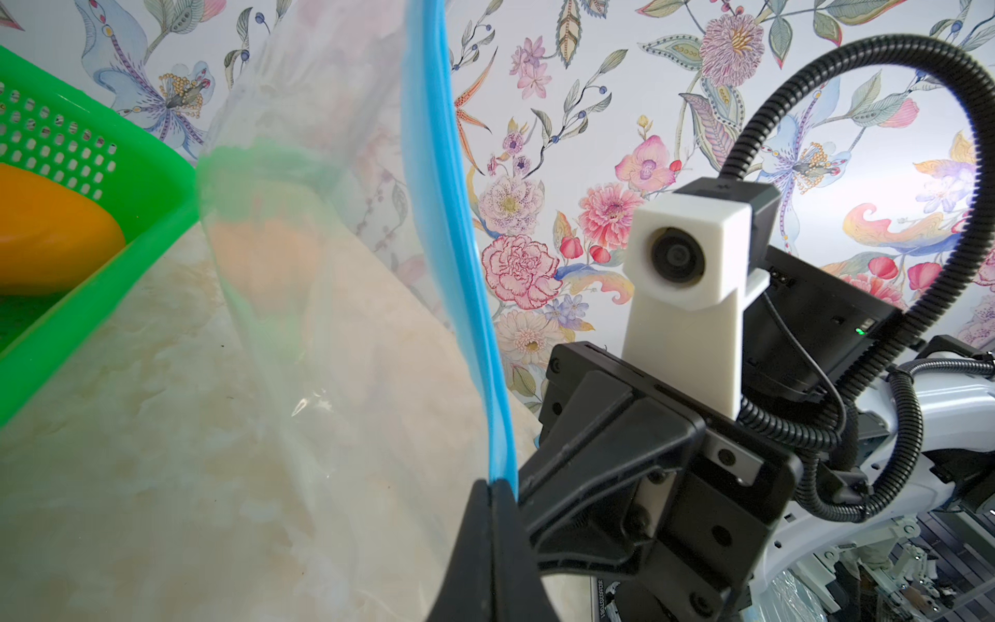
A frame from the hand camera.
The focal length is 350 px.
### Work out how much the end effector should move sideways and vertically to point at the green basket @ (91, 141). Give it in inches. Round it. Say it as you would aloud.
Twelve inches to the left; three inches up.

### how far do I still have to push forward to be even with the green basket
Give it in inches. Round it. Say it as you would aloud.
Nine inches.

